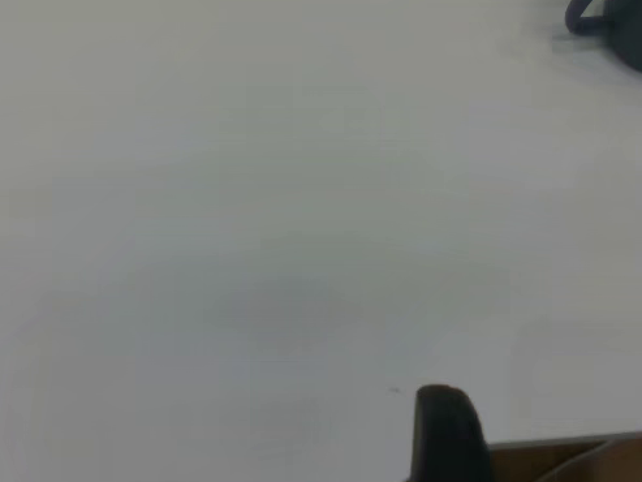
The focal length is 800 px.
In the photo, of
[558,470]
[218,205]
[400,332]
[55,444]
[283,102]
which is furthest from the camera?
[558,470]

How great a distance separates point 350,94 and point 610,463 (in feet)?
3.549

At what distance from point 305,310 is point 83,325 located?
137 millimetres

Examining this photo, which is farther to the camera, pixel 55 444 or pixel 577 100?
pixel 577 100

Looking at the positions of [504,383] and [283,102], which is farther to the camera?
[283,102]

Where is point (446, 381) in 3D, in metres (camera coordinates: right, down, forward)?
(0.075, 0.084, 0.479)

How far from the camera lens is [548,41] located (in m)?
0.599

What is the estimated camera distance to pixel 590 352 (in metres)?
0.490

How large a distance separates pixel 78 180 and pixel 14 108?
7.6 cm

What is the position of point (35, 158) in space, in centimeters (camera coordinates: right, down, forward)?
(-19.3, -5.6, 54.3)

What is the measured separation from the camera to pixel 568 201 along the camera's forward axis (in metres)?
0.538

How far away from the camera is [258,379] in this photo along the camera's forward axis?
1.565ft

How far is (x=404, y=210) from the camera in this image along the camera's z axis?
0.532 meters

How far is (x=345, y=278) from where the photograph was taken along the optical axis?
50.9 cm

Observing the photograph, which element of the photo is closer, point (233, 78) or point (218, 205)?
point (218, 205)

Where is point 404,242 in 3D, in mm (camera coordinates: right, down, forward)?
(54, 1, 521)

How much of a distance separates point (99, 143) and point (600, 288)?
1.133 ft

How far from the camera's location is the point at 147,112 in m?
0.562

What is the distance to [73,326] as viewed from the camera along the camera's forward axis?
0.489 meters

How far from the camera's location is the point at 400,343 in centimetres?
49.0

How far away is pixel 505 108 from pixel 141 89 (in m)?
0.259

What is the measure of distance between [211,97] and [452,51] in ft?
0.589

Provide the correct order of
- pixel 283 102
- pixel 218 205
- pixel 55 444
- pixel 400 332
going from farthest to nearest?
pixel 283 102 → pixel 218 205 → pixel 400 332 → pixel 55 444
